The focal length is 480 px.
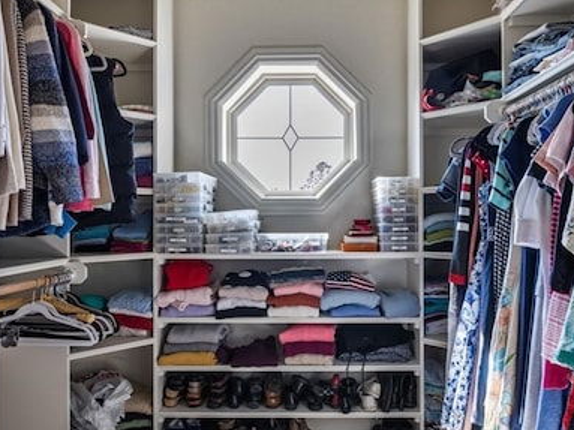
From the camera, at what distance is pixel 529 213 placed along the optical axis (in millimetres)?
1165

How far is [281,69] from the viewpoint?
2630 mm

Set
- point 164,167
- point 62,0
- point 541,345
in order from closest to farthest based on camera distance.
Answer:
1. point 541,345
2. point 62,0
3. point 164,167

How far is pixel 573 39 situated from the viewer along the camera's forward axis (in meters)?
1.36

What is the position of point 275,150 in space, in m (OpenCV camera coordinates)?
(-0.06, -0.36, 2.70)

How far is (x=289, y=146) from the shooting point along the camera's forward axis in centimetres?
270

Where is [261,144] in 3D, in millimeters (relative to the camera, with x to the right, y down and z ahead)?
(-139, -390, 2692)

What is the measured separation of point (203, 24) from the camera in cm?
257

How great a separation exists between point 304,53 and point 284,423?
188cm

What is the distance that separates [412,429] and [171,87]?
2068mm

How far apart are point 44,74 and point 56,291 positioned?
2.78 ft

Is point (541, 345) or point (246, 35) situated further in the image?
point (246, 35)

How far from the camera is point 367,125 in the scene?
2533 millimetres

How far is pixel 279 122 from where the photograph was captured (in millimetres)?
2701

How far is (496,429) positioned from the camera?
131cm

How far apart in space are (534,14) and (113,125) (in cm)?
161

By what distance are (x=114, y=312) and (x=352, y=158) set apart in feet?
4.64

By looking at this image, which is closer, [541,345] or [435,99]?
[541,345]

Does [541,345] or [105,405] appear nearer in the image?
[541,345]

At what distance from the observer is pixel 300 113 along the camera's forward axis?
270 cm

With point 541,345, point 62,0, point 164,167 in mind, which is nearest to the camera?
point 541,345

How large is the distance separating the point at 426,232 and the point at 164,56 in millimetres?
1509

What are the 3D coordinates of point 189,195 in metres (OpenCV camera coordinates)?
(-0.45, -0.09, 2.21)
